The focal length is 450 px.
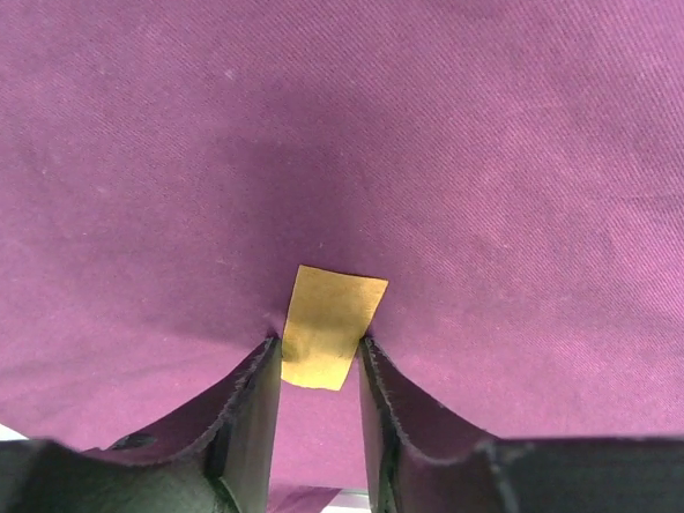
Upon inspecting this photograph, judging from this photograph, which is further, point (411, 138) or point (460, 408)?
point (460, 408)

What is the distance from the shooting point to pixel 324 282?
0.125 m

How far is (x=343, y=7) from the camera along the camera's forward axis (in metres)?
0.077

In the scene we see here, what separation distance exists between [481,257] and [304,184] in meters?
0.050

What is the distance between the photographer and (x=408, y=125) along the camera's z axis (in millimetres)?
92

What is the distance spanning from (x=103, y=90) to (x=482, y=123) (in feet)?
0.247

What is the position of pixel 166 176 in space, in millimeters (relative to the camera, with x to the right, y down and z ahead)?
(-39, -18, 102)

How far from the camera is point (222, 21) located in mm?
79

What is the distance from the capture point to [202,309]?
13.4 cm

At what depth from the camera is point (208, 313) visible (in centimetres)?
13.5

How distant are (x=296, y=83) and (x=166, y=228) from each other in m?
0.050

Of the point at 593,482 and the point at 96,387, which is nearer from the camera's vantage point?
the point at 593,482

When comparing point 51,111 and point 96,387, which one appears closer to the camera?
point 51,111

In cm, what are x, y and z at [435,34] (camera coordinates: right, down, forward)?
(1.6, -3.9, 8.0)

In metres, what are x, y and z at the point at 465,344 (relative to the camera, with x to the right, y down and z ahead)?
(0.040, 0.029, 0.145)

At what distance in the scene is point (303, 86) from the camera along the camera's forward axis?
0.286 ft

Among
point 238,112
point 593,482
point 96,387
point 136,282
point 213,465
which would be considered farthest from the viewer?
point 96,387

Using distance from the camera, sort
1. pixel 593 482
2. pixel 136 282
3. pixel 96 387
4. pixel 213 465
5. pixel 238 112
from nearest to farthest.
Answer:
pixel 593 482 → pixel 213 465 → pixel 238 112 → pixel 136 282 → pixel 96 387

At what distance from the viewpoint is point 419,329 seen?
0.140m

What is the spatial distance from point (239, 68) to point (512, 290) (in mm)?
91

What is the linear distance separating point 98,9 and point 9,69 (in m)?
0.023

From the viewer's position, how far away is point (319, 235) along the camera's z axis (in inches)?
4.45

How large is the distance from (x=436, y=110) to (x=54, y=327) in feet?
0.430
